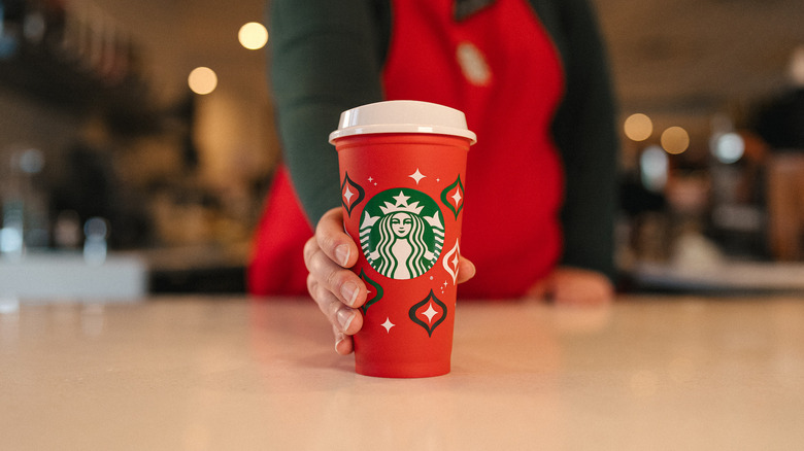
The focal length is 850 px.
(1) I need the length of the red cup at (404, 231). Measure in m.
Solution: 0.171m
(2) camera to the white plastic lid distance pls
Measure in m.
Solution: 0.515m
